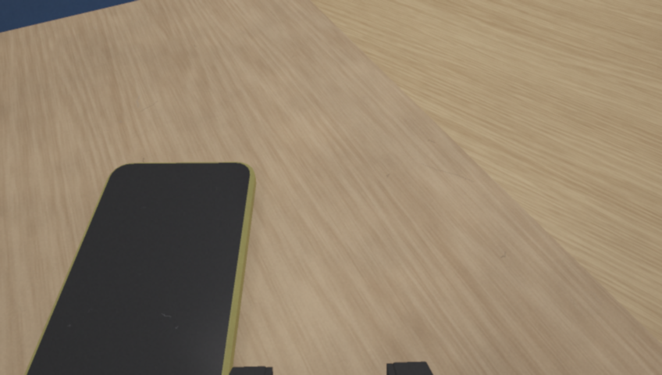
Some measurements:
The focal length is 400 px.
- Which is the more distant of the spot at pixel [144, 87] and the spot at pixel [502, 341]?
- The spot at pixel [144, 87]
- Can you tell if the spot at pixel [176, 369] is more than 30 centimetres away from the camera? Answer yes or no.
- No
- What's the depth of the phone at [154, 275] in this frame? Use cm. Round it.
- Around 16 centimetres
- Does the spot at pixel [567, 349] or the spot at pixel [386, 62] sit farther from the camera?
- The spot at pixel [386, 62]
- Along the viewing direction, how far away is the spot at pixel [453, 144]? Use cm. Round it.
- Around 21 centimetres
- For this image, determine the depth of the spot at pixel [247, 100]. Use cm. Round it.
- Around 24 centimetres
- distance from the spot at pixel [453, 144] to the phone at [154, 275]? Use cm. Round it.
- Around 16 centimetres
